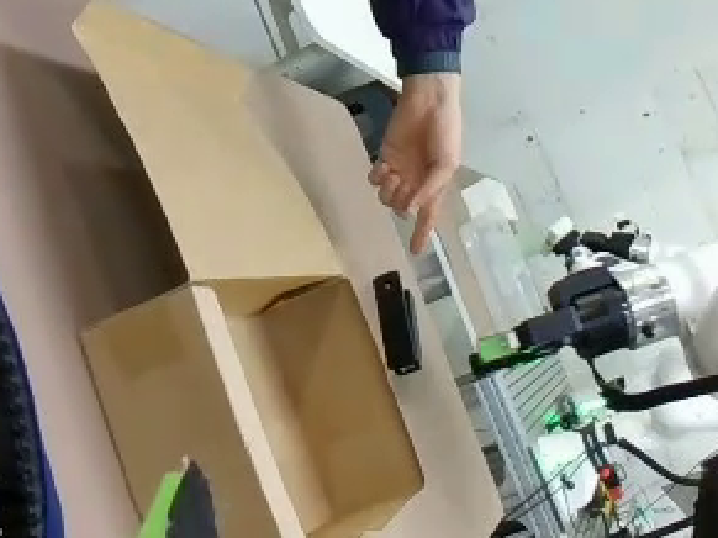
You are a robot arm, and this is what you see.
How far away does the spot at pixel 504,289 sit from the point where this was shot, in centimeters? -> 228.3 centimeters
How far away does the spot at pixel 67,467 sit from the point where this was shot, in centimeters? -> 46.9 centimeters
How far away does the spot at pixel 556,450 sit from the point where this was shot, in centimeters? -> 204.3 centimeters
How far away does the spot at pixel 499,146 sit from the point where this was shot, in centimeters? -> 353.4 centimeters
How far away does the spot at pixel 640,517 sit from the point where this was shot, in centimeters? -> 253.5 centimeters
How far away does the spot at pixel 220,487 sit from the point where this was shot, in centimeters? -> 48.9 centimeters
